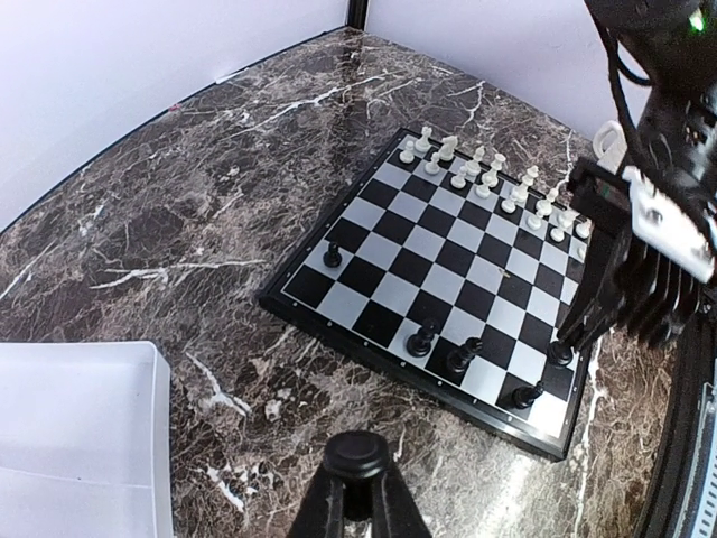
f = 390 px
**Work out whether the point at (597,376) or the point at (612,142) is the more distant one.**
the point at (612,142)

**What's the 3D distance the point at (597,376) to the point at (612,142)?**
36.7 cm

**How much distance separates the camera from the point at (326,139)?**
44.2 cm

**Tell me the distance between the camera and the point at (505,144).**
48.2 cm

